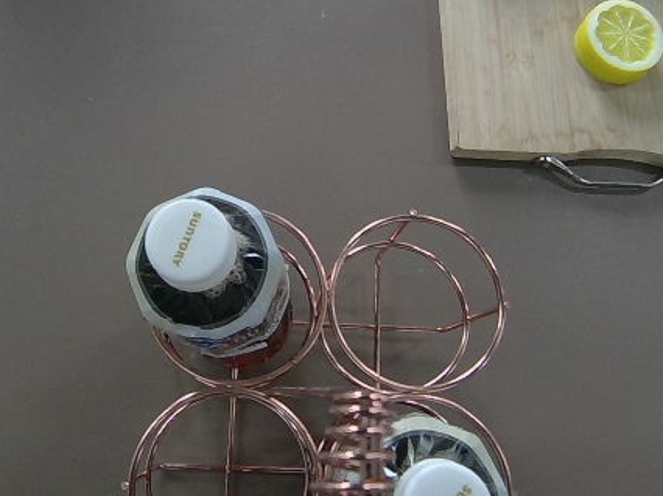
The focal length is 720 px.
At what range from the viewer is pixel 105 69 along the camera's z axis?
1.607 ft

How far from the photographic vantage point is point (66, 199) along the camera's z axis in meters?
0.462

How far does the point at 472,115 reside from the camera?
51.1cm

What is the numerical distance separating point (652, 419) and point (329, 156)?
27.3 centimetres

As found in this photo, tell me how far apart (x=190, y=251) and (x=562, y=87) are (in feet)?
1.176

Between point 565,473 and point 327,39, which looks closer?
point 565,473

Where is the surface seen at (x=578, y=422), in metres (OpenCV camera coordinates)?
(0.158, 0.111, 0.481)

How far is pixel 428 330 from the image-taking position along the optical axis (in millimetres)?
479

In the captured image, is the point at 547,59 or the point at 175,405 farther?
the point at 547,59

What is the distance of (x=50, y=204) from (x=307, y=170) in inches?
6.75

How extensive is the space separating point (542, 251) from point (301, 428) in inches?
8.15

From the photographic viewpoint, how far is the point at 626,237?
1.714 feet

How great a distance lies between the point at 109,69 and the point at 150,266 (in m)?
0.257

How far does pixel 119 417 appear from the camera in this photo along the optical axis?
43.3cm

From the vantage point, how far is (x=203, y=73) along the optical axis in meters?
0.501

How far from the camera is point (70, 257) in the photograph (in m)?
0.453

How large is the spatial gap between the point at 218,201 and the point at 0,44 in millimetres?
280

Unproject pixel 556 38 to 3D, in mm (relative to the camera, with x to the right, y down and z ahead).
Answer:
(166, -156, 541)

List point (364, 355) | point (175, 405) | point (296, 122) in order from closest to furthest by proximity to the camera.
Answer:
point (175, 405) → point (364, 355) → point (296, 122)

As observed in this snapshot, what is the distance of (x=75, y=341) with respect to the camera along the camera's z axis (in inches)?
17.32

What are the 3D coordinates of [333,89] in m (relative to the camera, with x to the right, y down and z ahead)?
(0.002, -0.114, 0.515)

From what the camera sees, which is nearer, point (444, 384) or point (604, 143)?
point (444, 384)

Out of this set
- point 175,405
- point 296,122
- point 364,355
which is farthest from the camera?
point 296,122
